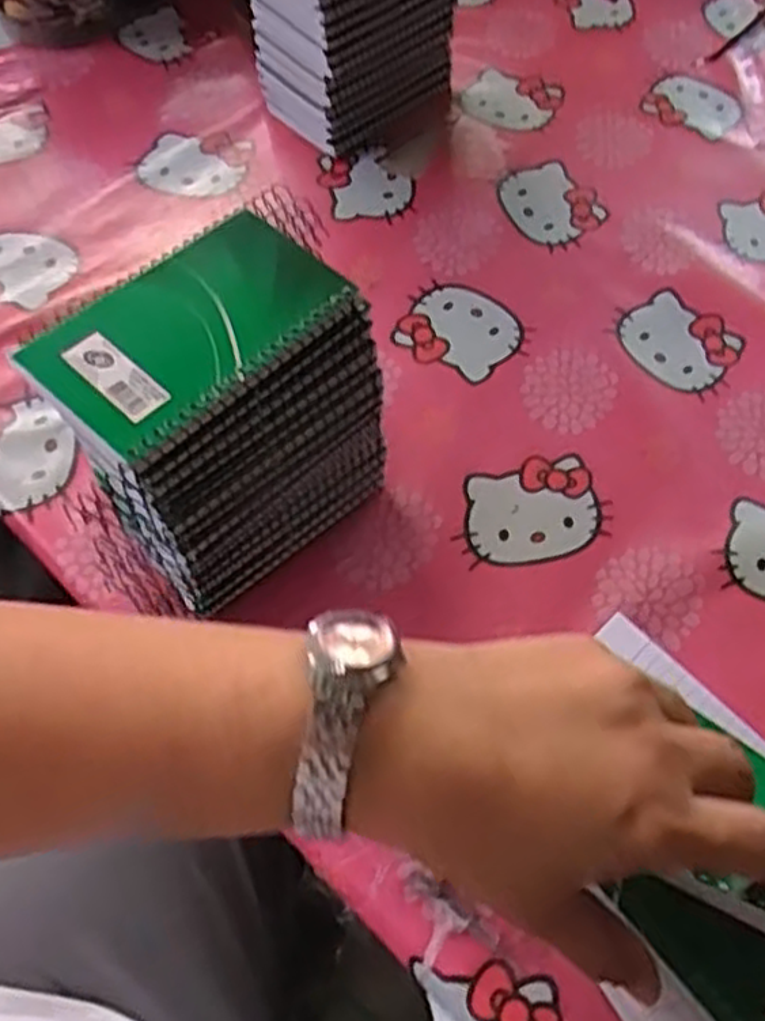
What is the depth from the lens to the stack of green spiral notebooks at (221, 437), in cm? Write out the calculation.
Opposite edges: (137, 273), (317, 539)
Physical size across the line of sight: about 16.7 cm
Apparent size = sqrt((317 - 137)^2 + (539 - 273)^2) = 321 px
Focal length: about 900 px
Depth = focal length * physical size / apparent size = 900 * 16.7 / 321 = 46.8 cm
